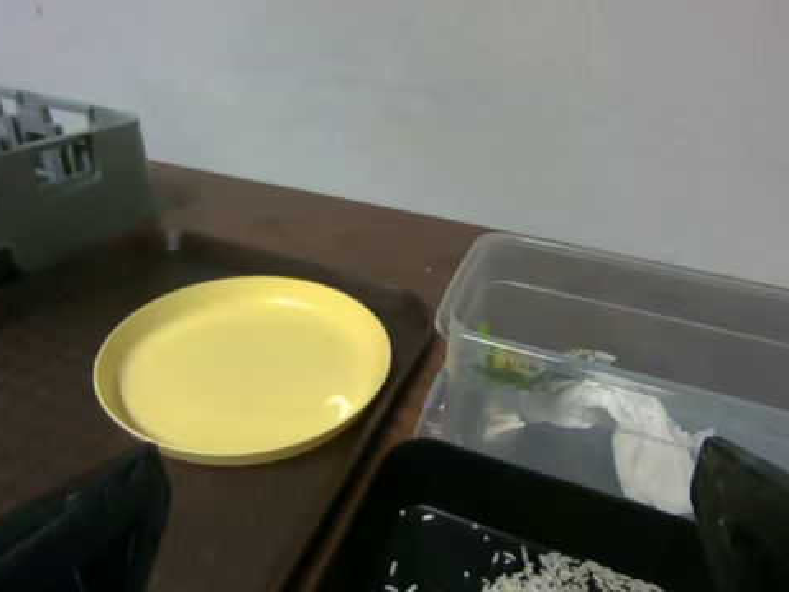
left or right from the fingertips to the plate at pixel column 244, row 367 ... left
the plate approach depth from the gripper tips (millimeters) ... 237
